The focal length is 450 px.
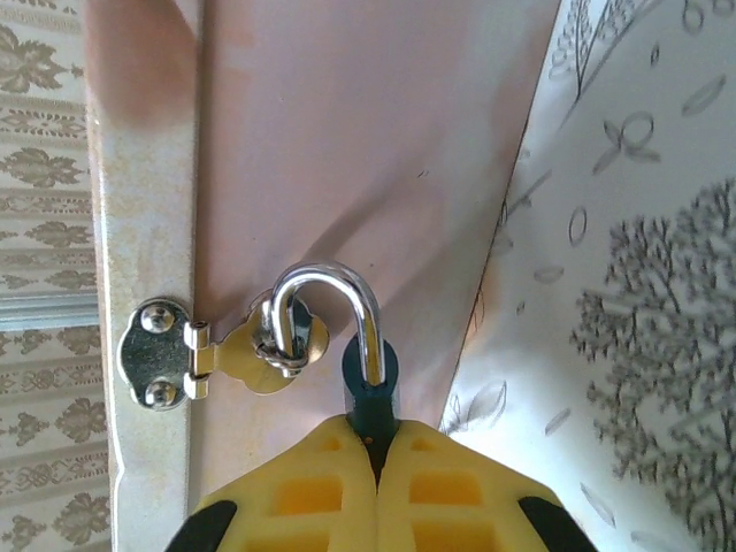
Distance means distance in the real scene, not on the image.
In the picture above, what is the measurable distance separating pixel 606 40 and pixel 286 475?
0.097 meters

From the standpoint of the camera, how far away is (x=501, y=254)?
11.1cm

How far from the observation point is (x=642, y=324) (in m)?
0.081

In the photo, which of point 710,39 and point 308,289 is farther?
point 308,289

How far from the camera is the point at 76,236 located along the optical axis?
23.24 inches

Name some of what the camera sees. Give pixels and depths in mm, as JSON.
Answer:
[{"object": "hasp", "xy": [219, 352], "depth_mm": 89}]

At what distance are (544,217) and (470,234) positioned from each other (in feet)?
0.057

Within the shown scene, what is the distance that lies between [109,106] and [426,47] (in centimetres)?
5.5

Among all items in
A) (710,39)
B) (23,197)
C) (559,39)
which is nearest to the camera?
(710,39)

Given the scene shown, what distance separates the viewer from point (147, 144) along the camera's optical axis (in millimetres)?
70

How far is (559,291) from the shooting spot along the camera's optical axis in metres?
0.096

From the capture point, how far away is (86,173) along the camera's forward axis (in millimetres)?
486

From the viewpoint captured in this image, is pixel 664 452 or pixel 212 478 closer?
pixel 664 452

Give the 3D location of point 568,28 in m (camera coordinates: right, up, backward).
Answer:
(0.041, 0.051, -0.091)

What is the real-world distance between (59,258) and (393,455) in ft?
2.332

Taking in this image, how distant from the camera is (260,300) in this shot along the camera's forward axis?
89mm

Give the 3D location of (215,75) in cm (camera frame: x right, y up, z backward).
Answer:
(-2.5, 3.2, -7.1)

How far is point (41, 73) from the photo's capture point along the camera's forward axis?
0.366m
